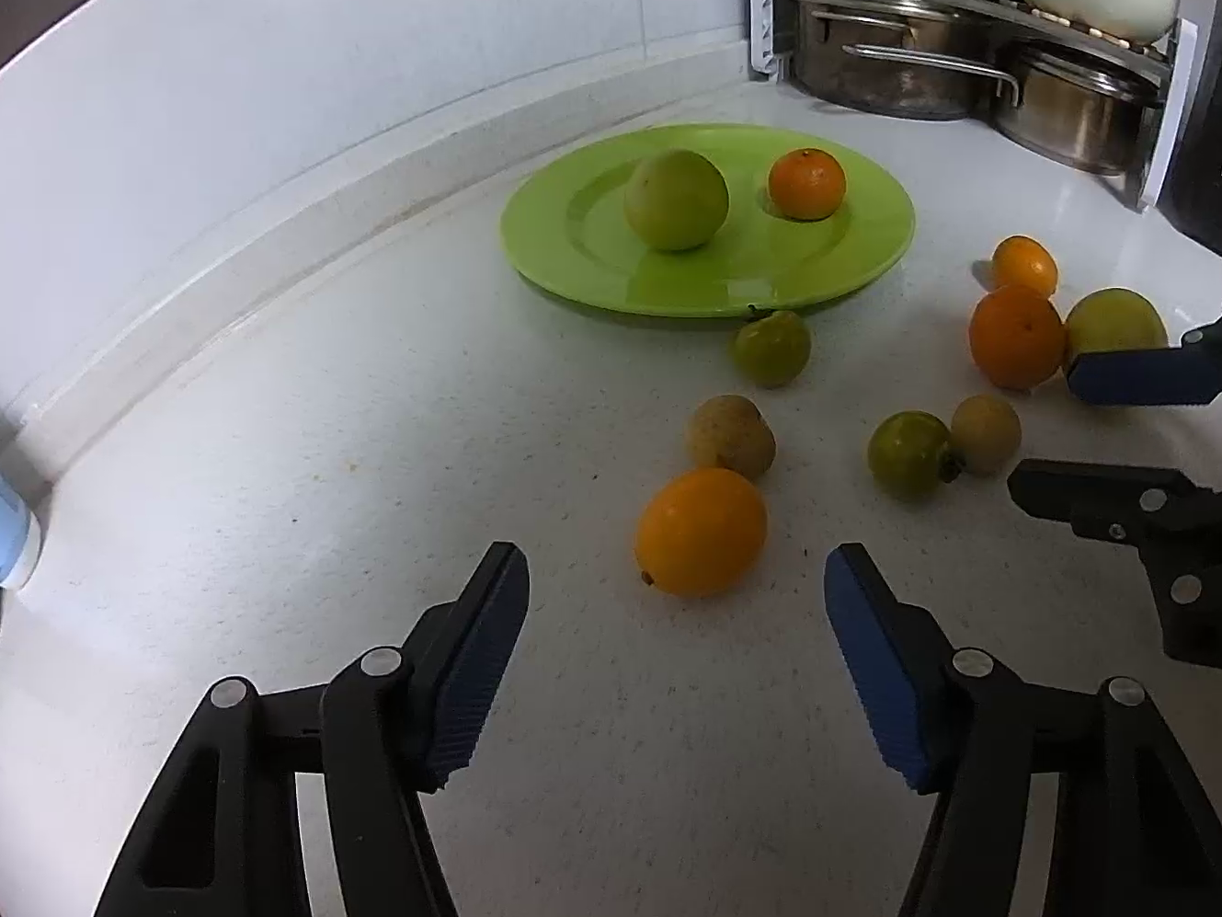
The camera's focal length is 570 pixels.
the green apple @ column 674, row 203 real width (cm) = 5
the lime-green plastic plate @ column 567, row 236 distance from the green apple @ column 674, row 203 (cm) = 6
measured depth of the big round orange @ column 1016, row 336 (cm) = 18
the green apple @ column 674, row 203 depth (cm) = 25
